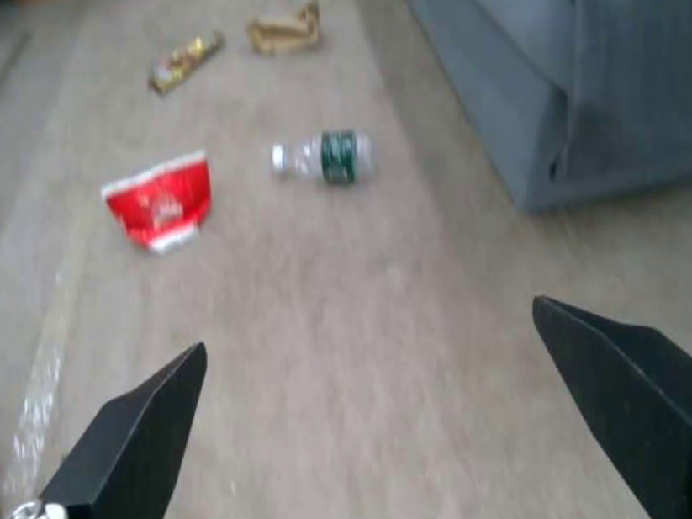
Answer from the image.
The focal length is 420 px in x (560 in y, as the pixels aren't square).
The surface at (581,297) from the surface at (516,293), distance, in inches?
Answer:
Best guess: 3.2 inches.
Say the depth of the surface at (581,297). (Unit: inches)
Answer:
21.7 inches, roughly.
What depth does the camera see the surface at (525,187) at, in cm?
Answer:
Roughly 60.0 centimetres from the viewpoint.
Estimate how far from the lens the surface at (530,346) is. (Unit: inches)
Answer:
Close to 20.5 inches.
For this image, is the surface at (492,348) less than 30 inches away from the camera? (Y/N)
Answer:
Y
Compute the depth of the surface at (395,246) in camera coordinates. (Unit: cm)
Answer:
63.0 centimetres.
